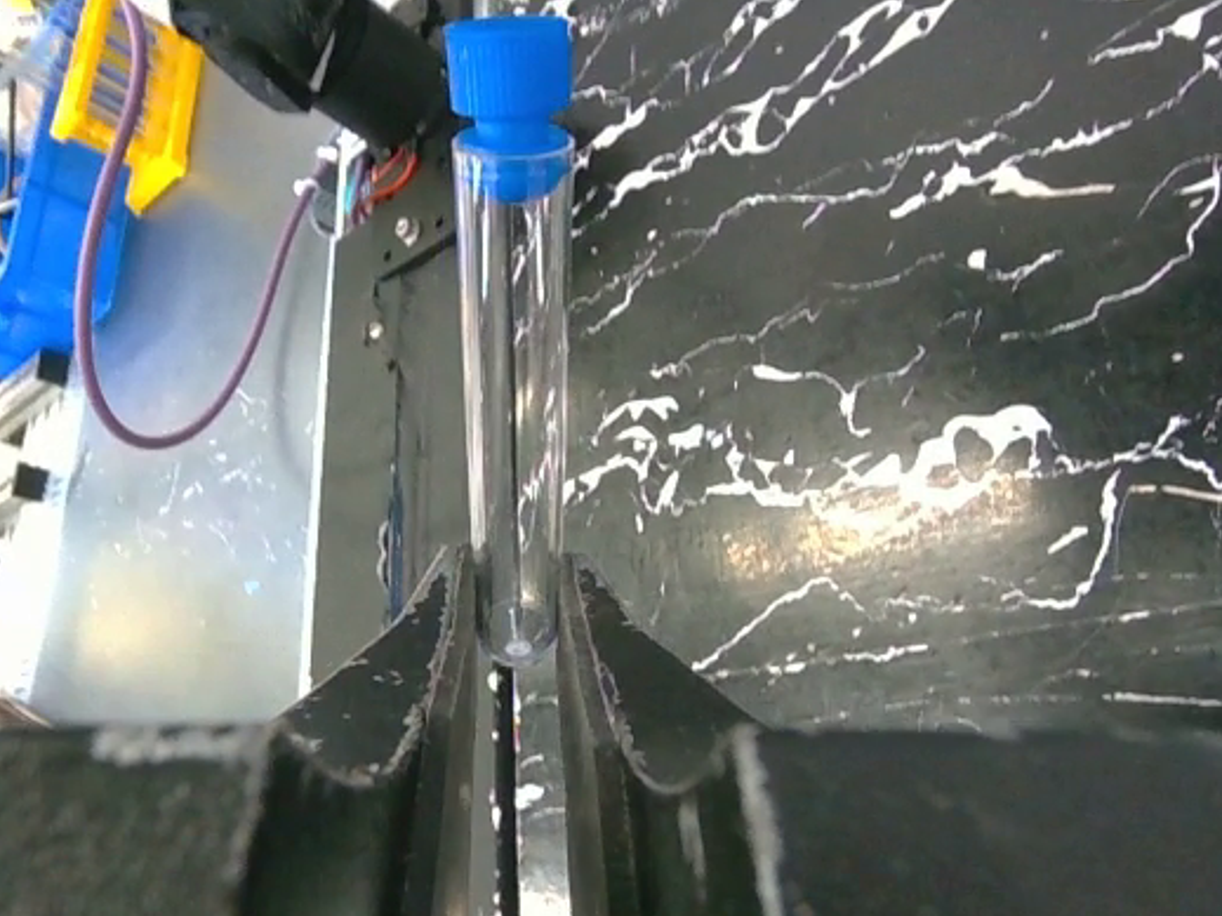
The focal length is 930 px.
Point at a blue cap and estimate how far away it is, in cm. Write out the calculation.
Position in the image: (507, 62)
Opposite edges: (508, 17), (508, 201)
Span in pixels = 201 - 17 = 184 px
True span: about 1.7 cm
Distance from the camera = focal length * true span / span in pixels = 930 * 1.7 / 184 = 8.6 cm
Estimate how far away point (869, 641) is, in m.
0.271
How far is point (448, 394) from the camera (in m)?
0.433
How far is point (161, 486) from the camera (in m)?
0.610
